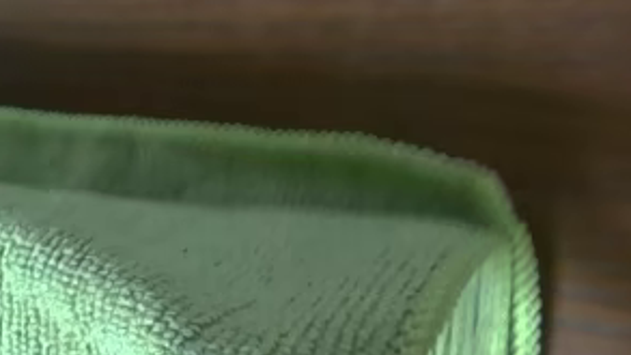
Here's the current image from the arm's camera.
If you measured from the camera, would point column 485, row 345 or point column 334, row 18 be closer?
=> Point column 485, row 345.
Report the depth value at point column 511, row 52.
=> 14.6 centimetres.
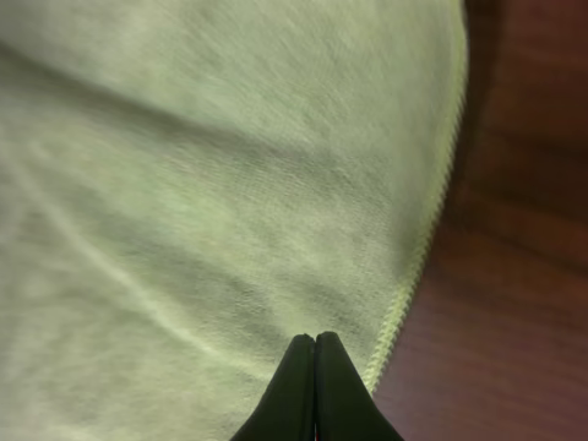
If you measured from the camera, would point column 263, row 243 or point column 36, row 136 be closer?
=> Point column 263, row 243.
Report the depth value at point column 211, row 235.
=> 15.8 centimetres.
